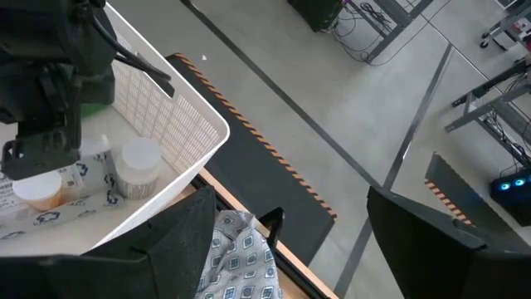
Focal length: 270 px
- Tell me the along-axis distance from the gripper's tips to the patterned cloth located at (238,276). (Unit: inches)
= 8.5
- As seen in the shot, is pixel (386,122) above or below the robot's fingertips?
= above
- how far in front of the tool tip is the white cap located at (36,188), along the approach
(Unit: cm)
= 18.7
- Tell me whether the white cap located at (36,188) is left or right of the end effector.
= left
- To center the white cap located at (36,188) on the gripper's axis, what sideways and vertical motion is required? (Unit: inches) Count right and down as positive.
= [-11.6, 3.9]
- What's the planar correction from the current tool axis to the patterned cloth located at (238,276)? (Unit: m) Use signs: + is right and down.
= [-0.059, 0.267]
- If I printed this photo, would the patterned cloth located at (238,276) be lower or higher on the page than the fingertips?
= lower
